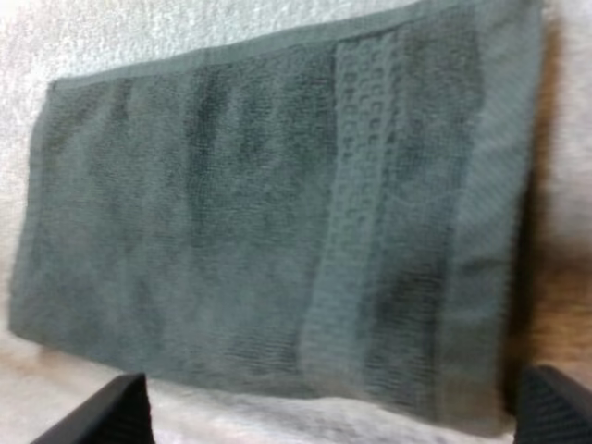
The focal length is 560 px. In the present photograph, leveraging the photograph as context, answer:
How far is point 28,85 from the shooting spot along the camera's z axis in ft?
1.361

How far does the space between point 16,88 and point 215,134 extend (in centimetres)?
21.4

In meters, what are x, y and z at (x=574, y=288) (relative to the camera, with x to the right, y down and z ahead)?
(0.101, 0.021, 0.212)

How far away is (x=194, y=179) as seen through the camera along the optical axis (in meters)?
0.314

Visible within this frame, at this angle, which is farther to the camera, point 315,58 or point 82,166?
point 82,166

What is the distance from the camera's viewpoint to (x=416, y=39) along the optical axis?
0.236 meters

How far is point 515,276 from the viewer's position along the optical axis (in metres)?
0.222

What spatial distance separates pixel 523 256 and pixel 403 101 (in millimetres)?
80

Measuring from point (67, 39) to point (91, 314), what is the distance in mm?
186

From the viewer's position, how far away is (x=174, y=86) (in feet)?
1.052

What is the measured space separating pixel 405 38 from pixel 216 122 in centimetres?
11.2

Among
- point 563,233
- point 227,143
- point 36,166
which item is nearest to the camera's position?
point 563,233

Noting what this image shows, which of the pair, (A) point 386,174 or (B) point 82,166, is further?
(B) point 82,166

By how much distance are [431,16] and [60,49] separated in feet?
0.889

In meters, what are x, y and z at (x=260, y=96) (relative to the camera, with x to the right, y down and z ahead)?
(-0.021, -0.067, 0.283)

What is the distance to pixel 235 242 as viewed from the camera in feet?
0.996

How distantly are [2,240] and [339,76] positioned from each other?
328mm

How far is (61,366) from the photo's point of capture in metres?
0.409

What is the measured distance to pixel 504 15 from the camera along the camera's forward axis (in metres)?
0.218

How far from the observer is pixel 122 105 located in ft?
1.146

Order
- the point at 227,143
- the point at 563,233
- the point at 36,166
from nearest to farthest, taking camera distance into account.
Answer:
the point at 563,233
the point at 227,143
the point at 36,166

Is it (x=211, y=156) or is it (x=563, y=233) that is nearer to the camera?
(x=563, y=233)

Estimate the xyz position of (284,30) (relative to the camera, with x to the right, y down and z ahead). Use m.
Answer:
(-0.009, -0.098, 0.278)
